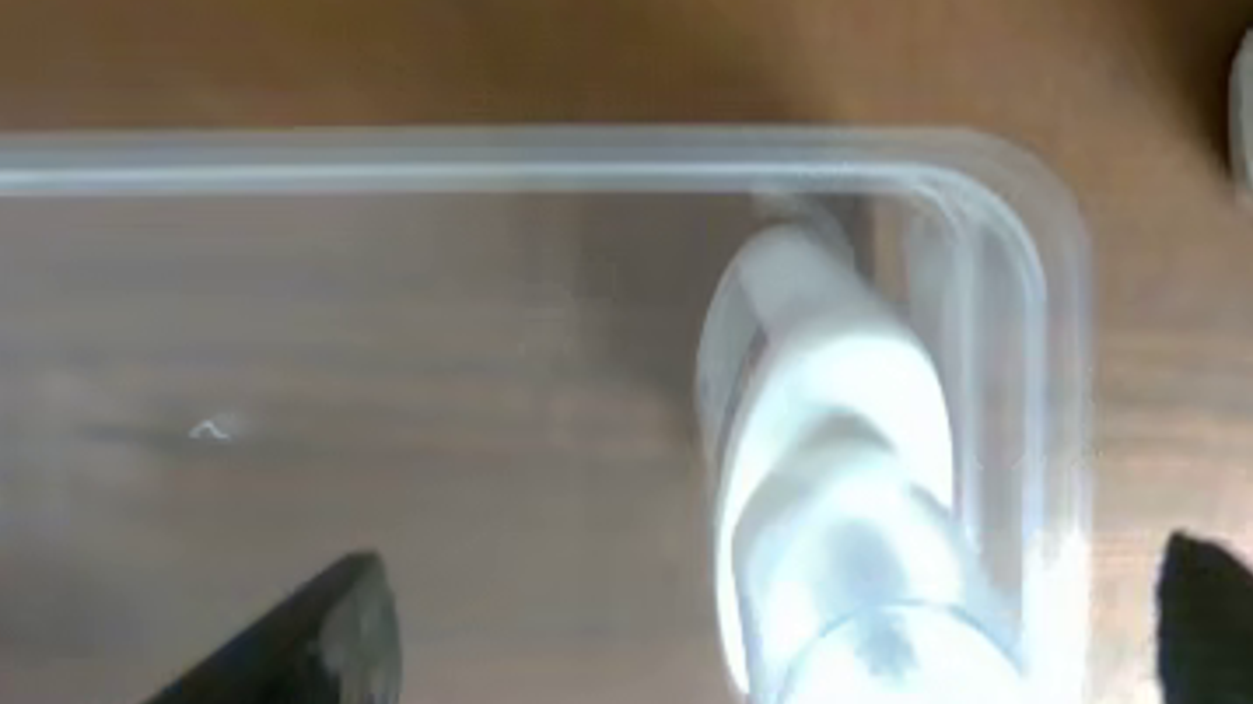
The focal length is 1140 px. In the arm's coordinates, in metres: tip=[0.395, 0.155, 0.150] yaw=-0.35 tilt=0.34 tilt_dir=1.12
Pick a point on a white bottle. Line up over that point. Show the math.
White bottle: pixel (862, 618)
Spot straight below the gripper: (715, 383)
Offset right in the picture: about 0.015 m
Offset up in the picture: about -0.012 m
Picture right, in the arm's axes = (cos(yaw), sin(yaw)) = (cos(-0.35), sin(-0.35)) = (0.939, -0.343)
Picture up, in the arm's axes = (-sin(yaw), cos(yaw)) = (0.343, 0.939)
Move = offset right * picture right + offset up * picture up = 0.015 * (0.939, -0.343) + (-0.012) * (0.343, 0.939) = (0.010, -0.016) m
Target = tip + move = (0.395, 0.155) + (0.010, -0.016) = (0.405, 0.139) m
Distance to move = sqrt(0.010^2 + (-0.016)^2) = 0.019 m
Already lined up (within 0.02 m)? 0.019 < 0.02, so yes
